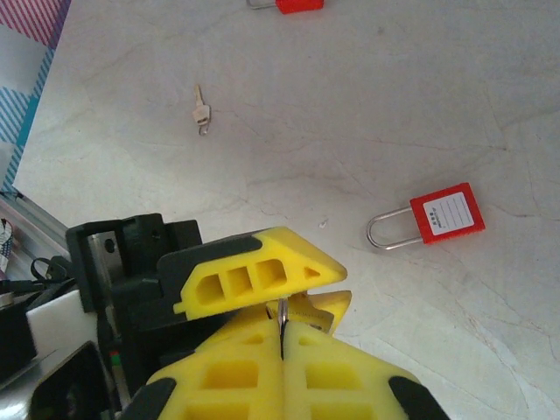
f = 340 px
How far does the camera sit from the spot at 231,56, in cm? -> About 38.7 cm from the camera.
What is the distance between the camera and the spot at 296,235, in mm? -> The camera is 138 mm from the spot at 296,235.
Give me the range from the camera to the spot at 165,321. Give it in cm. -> 12.7 cm or so.
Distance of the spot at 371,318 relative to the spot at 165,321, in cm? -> roughly 22.3 cm
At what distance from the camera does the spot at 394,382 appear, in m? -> Looks like 0.061 m.
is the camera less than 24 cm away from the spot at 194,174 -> Nope.
